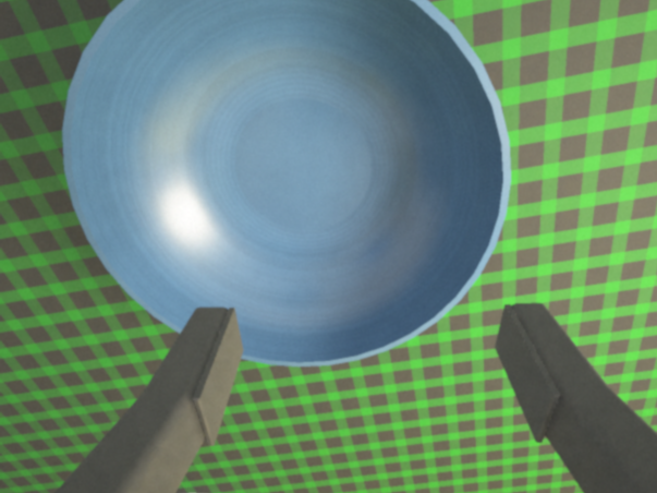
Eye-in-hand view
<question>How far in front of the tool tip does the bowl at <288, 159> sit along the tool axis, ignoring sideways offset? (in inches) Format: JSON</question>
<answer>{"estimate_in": 5.1}</answer>
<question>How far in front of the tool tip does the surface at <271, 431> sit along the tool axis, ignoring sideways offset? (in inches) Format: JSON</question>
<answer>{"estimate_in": 5.0}</answer>
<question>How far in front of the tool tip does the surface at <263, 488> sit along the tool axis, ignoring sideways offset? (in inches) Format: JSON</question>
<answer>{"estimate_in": 4.9}</answer>
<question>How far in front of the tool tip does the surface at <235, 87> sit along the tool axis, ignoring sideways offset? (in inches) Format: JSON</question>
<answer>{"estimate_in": 5.0}</answer>
